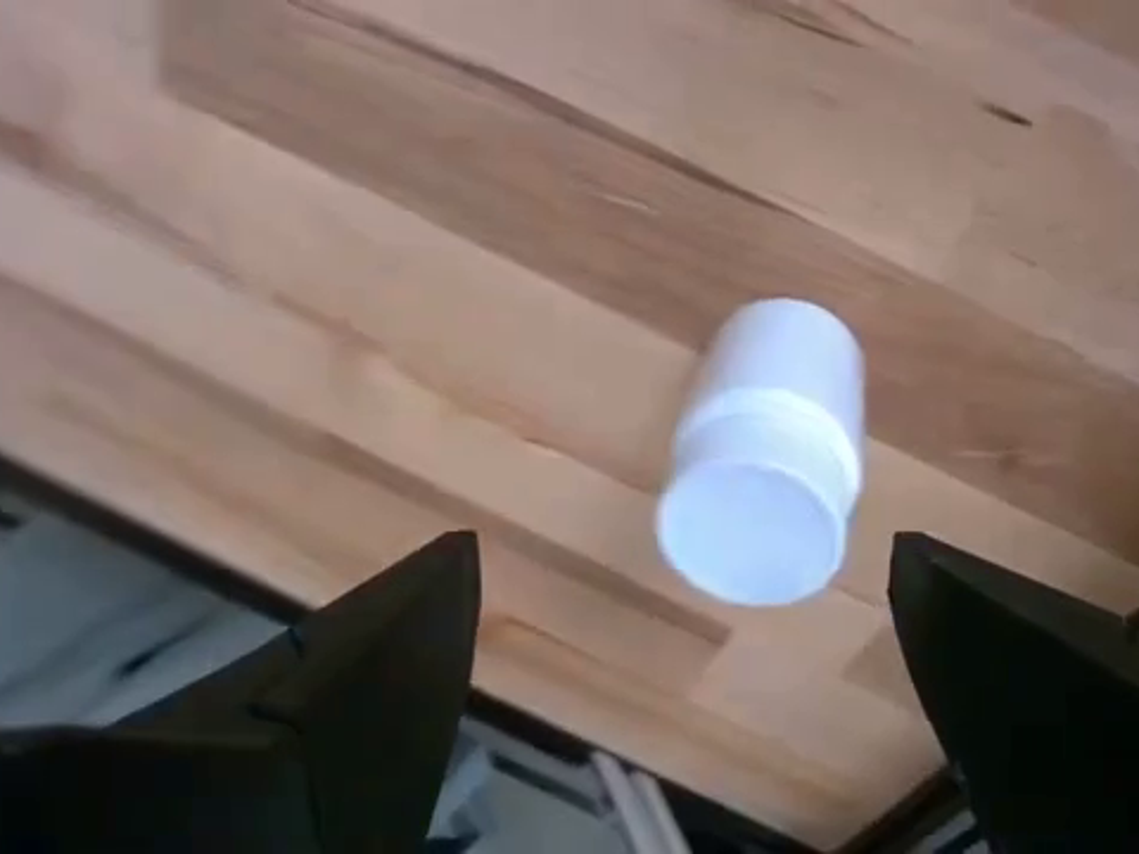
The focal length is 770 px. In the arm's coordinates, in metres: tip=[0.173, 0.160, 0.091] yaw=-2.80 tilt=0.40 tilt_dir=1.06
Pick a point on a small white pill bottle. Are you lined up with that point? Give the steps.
Small white pill bottle: at (765, 451)
Going straight down, the gripper lands at: (751, 396)
Gap right in the image ≈ 0.005 m
Gap up in the image ≈ -0.005 m
Image right, in the arm's axes = (cos(yaw), sin(yaw)) = (cos(-2.80), sin(-2.80)) = (-0.942, -0.335)
Image up, in the arm's axes = (-sin(yaw), cos(yaw)) = (0.335, -0.942)
Move = gap right × image right + gap up × image up = 0.005 × (-0.942, -0.335) + (-0.005) × (0.335, -0.942) = (-0.006, 0.003) m
Goal = tip + move = (0.173, 0.160) + (-0.006, 0.003) = (0.167, 0.163) m
Distance to move = √((-0.006)² + 0.003²) = 0.007 m
Lined up (within 0.02 m)? 0.007 < 0.02, so yes
